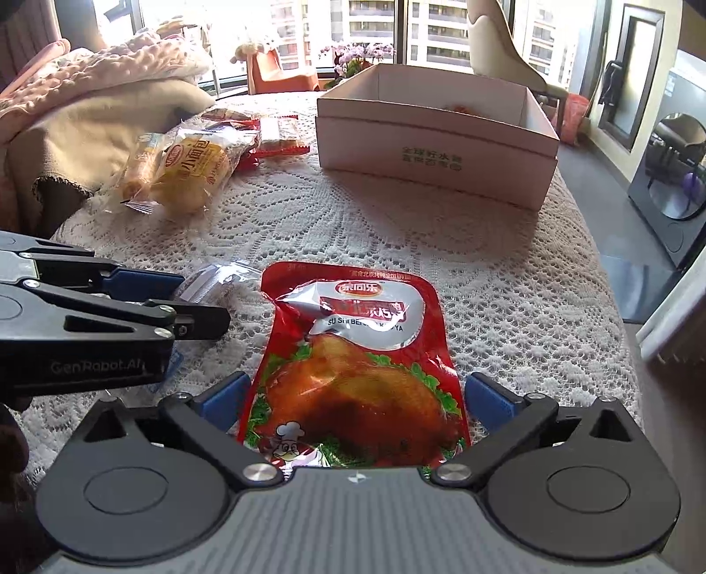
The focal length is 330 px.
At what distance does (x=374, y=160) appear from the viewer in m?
0.26

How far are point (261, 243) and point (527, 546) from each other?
21.9cm

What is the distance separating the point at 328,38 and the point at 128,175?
2.33 metres

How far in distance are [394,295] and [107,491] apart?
5.25 inches

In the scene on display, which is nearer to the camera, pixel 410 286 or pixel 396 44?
pixel 410 286

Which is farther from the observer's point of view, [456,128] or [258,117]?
[258,117]

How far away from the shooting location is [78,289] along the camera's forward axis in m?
0.13

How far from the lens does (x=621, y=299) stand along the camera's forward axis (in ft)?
2.81

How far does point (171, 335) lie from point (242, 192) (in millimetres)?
191

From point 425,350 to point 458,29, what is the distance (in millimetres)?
2440

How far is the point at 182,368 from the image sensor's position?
157mm

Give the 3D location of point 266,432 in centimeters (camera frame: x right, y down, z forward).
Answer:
(-3.4, 5.0, 11.2)

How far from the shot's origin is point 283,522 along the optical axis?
0.142ft

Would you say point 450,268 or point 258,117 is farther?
point 258,117

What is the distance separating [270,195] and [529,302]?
0.21 metres

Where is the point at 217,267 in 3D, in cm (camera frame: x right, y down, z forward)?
(-8.6, -1.9, 18.9)

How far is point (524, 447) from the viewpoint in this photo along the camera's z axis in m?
0.07

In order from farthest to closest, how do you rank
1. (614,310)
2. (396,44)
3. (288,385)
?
1. (396,44)
2. (614,310)
3. (288,385)

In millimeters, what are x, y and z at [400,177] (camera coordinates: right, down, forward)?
(37, -102, 266)

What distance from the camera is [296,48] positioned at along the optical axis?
1863 millimetres

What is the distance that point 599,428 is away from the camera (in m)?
0.07

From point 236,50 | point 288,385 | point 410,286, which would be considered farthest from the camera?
point 236,50

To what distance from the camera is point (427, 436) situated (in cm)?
11.2
